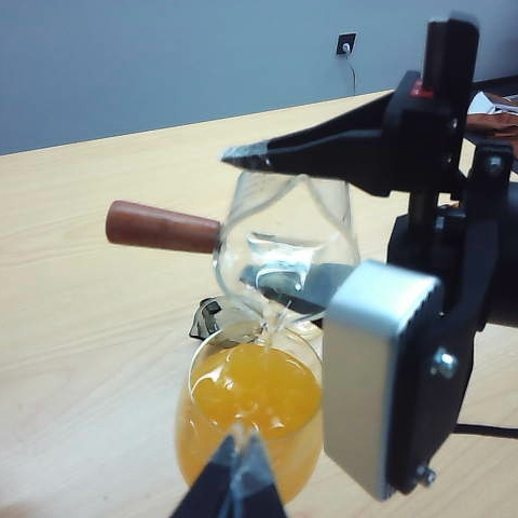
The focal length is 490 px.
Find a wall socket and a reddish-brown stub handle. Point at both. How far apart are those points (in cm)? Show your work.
Wall socket: pixel (348, 37), depth: about 227.8 cm
Reddish-brown stub handle: pixel (134, 223), depth: about 20.3 cm
Offset across the image: about 107.6 cm
Depth offset = 227.8 - 20.3 = 207.5 cm
Straight-line distance = sqrt(offset across the image^2 + depth offset^2) = sqrt(107.6^2 + 207.5^2) = 233.7 cm
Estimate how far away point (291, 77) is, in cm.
224.7
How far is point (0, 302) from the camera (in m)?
0.484
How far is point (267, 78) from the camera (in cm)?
217.2
